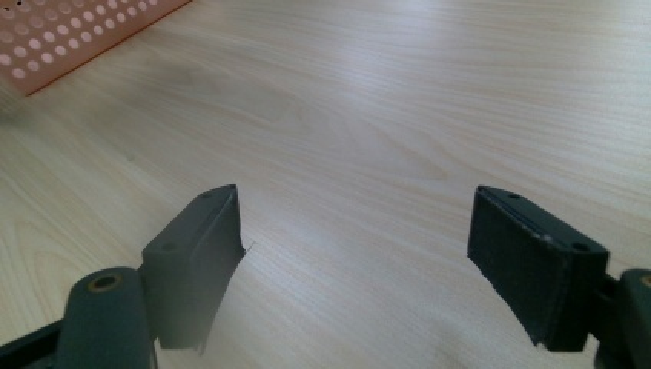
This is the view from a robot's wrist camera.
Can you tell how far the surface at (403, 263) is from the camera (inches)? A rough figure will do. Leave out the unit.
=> 6
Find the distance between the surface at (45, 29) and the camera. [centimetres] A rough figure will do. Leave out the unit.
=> 34
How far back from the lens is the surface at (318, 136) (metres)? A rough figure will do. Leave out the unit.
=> 0.23
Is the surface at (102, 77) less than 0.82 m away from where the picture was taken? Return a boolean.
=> true
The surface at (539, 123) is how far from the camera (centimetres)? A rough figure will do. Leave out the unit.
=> 20
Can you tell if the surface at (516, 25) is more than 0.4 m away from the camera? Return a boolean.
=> false
